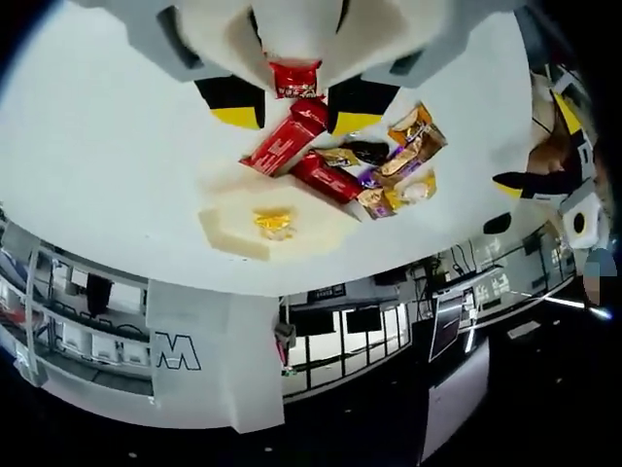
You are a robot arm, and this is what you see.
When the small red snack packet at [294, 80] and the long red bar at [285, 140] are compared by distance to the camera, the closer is the small red snack packet.
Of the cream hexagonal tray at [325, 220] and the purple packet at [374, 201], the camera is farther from the cream hexagonal tray.
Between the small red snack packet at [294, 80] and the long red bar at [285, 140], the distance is sixty-three millimetres.
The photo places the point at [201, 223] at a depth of two hundred twenty-nine millimetres.
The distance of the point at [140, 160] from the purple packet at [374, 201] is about two hundred seventy-nine millimetres.
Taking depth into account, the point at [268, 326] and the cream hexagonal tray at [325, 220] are two thousand five hundred four millimetres apart.
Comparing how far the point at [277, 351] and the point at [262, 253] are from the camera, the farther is the point at [277, 351].
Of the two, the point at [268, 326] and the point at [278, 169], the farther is the point at [268, 326].
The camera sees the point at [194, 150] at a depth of one hundred seventy millimetres.
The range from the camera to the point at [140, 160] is one hundred sixty-seven millimetres.
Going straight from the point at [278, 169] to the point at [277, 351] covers two thousand seven hundred thirty-three millimetres.
